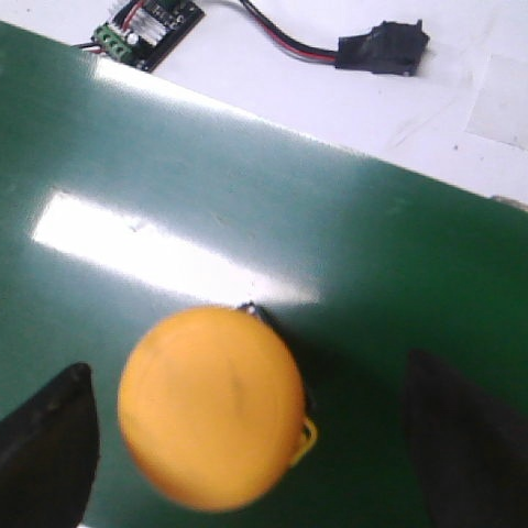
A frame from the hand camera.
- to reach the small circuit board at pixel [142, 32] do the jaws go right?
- No
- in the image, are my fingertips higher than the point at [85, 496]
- Yes
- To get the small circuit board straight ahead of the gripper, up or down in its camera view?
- Up
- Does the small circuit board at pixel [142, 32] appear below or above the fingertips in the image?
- Above
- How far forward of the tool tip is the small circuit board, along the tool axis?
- 19.1 centimetres
